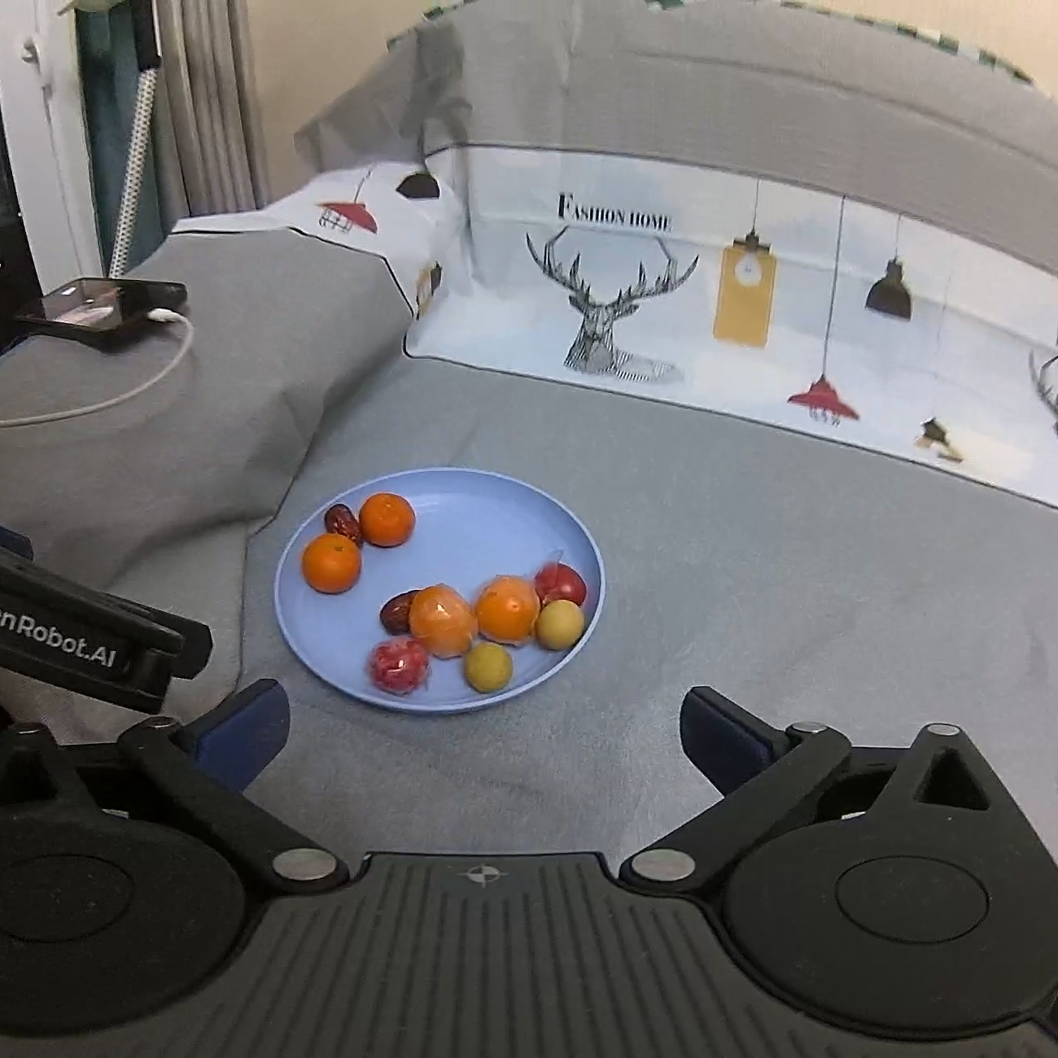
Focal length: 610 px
the tomato at (x=556, y=582) depth from viewpoint: 347mm
the plate at (x=483, y=523) real width: 194mm
farther from viewpoint the plate at (x=483, y=523) vs the yellow-green fruit at (x=561, y=622): The plate
